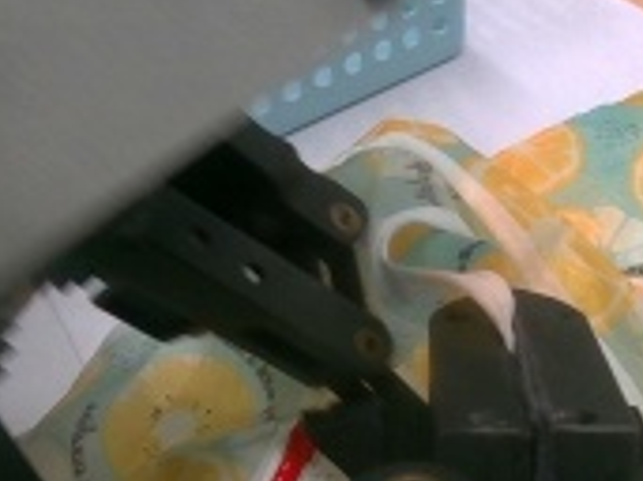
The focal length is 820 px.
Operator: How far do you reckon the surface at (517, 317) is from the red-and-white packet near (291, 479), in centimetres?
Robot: 13.4
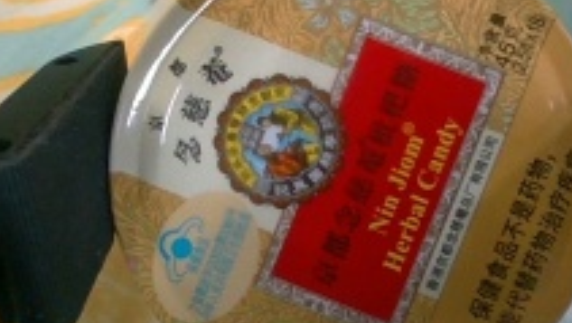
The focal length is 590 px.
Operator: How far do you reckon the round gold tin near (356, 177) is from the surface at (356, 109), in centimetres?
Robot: 0.9
